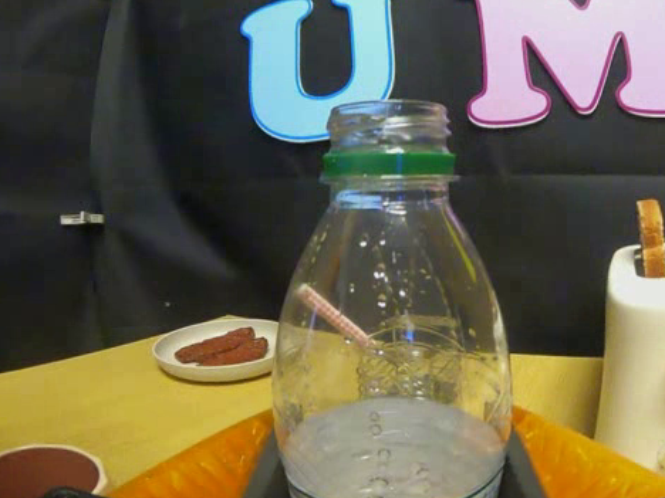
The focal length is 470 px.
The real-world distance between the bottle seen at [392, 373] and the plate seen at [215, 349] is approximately 53.1 centimeters.
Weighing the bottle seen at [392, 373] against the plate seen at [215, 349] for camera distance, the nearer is the bottle.
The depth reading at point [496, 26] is 52.3 centimeters.
